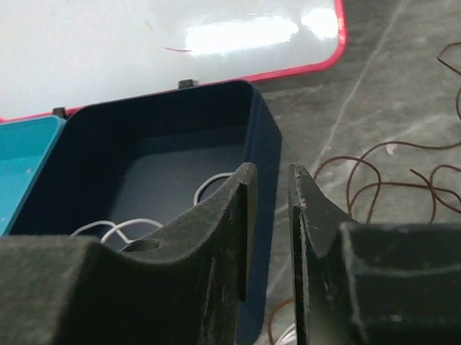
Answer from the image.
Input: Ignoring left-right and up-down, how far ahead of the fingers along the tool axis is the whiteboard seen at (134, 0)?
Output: Roughly 25.0 cm ahead of the tips.
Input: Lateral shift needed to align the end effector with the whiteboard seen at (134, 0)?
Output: Around 14.1 cm to the left.
